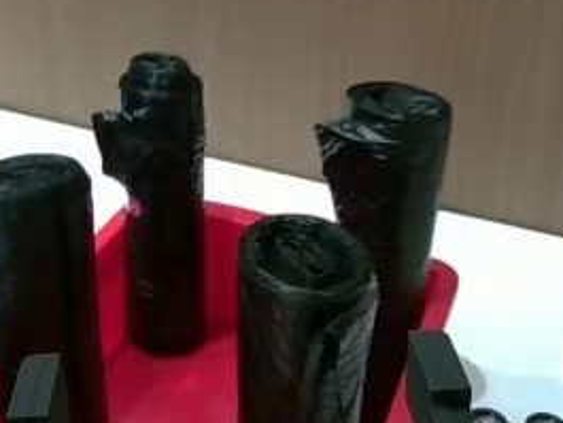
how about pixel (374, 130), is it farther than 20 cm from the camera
yes
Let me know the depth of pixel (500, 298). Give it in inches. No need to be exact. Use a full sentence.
Seen from the camera, pixel (500, 298) lies at a depth of 20 in.
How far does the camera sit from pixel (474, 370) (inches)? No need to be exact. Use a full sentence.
The distance from the camera to pixel (474, 370) is 18 in.
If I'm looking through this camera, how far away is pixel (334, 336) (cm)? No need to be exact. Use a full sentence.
In this image, the depth of pixel (334, 336) is roughly 25 cm.
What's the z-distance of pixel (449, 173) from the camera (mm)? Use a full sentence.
Along the camera's viewing axis, pixel (449, 173) is 584 mm out.
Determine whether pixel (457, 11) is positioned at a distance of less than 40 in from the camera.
yes
